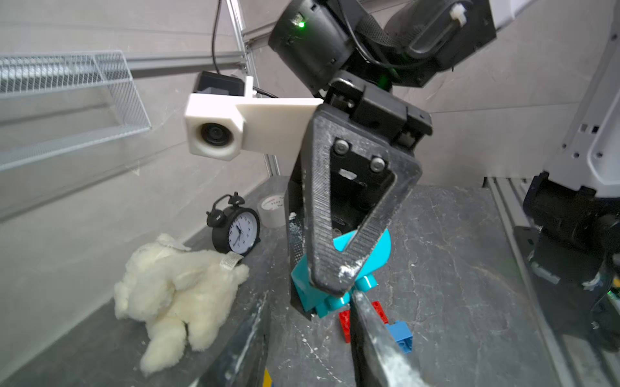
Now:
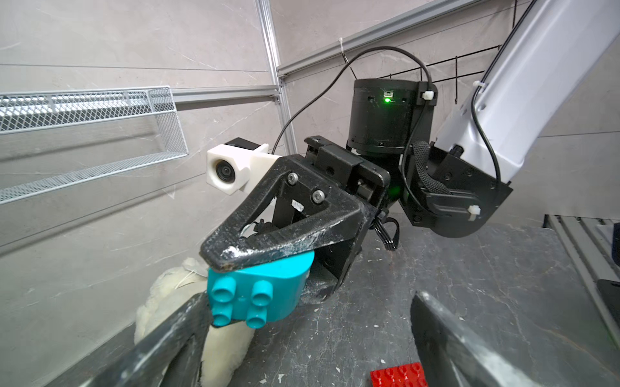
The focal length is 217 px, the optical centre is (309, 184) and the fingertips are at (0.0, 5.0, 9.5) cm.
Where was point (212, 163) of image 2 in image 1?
[195, 129]
